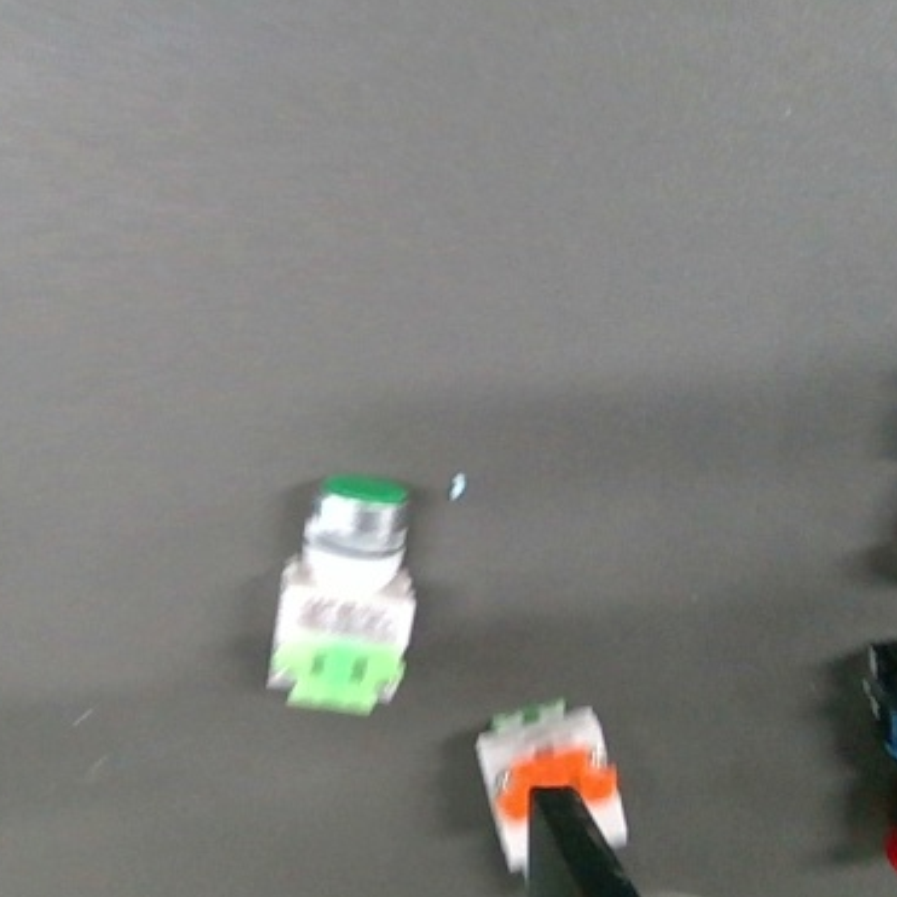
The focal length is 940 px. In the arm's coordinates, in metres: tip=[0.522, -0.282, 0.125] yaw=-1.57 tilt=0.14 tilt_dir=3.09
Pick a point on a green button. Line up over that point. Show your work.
Green button: pixel (339, 598)
Spot straight below the gripper: (285, 624)
Gap right in the image ≈ 0.015 m
Gap up in the image ≈ 0.007 m
Image right, in the arm's axes = (cos(yaw), sin(yaw)) = (cos(-1.57), sin(-1.57)) = (0.001, -1.000)
Image up, in the arm's axes = (-sin(yaw), cos(yaw)) = (1.000, 0.001)
Move = gap right * image right + gap up * image up = 0.015 * (0.001, -1.000) + 0.007 * (1.000, 0.001) = (0.007, -0.015) m
Goal = tip + move = (0.522, -0.282) + (0.007, -0.015) = (0.529, -0.297) m
Length of the move = sqrt(0.007^2 + (-0.015)^2) = 0.017 m
Lined up before the move (within 0.02 m)? 0.017 < 0.02, so yes
